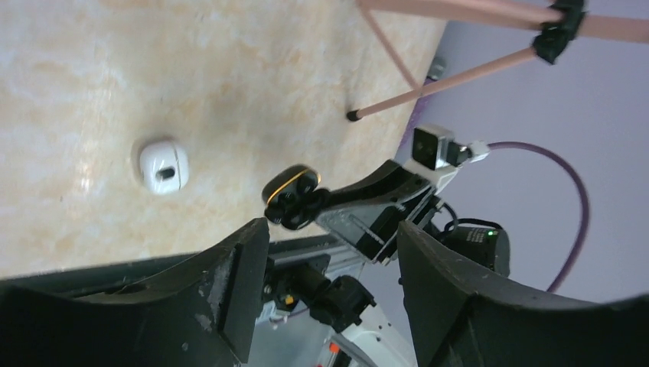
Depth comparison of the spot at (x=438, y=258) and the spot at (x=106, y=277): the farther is the spot at (x=106, y=277).
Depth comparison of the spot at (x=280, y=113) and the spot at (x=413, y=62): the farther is the spot at (x=413, y=62).
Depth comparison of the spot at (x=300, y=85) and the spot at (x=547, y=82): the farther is the spot at (x=547, y=82).
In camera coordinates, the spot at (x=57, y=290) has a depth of 12.2 inches.
